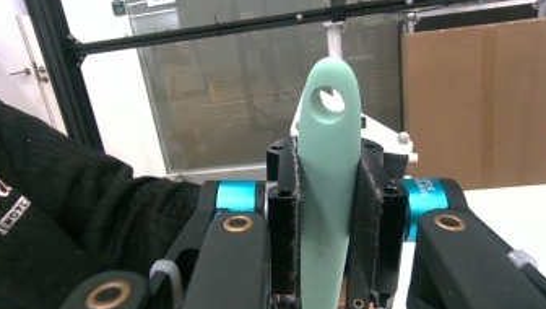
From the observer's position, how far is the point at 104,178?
0.383 meters

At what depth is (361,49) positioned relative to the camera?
2310 mm

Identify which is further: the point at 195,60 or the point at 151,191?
the point at 195,60

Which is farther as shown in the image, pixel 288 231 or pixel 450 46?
pixel 450 46

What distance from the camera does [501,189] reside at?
0.564 metres

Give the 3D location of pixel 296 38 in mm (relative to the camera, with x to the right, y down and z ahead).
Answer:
(164, -796, 2410)

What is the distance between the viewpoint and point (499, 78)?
162.7 cm

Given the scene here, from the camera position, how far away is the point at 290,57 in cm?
245.3

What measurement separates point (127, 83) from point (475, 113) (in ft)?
7.455

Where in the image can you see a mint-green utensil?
[327,161]

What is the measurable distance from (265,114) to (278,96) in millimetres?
164

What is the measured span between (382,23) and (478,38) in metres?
0.741

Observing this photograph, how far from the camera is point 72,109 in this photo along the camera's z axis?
108.3 centimetres

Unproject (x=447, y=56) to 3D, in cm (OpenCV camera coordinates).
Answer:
(83.9, -47.2, 165.5)

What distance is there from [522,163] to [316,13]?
1376mm

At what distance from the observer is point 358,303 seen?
0.160 m

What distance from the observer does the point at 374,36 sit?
226.9 centimetres

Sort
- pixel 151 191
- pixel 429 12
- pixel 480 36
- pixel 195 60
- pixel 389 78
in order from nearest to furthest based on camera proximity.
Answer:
pixel 151 191, pixel 480 36, pixel 429 12, pixel 389 78, pixel 195 60
